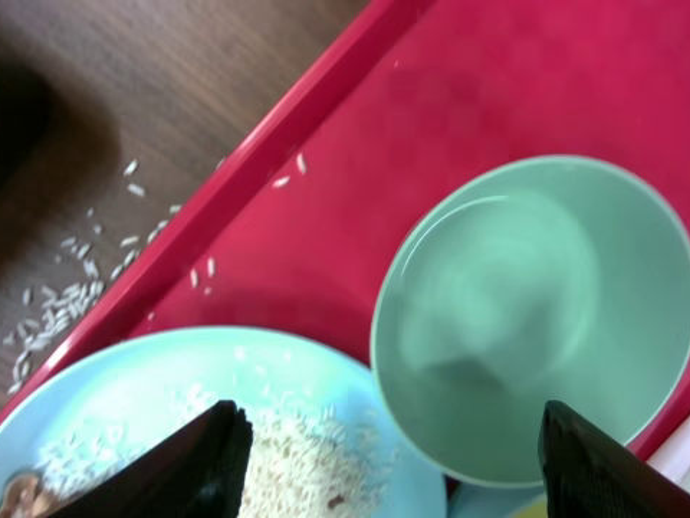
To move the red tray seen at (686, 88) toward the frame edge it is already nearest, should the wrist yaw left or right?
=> left
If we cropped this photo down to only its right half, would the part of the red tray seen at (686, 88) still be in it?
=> yes
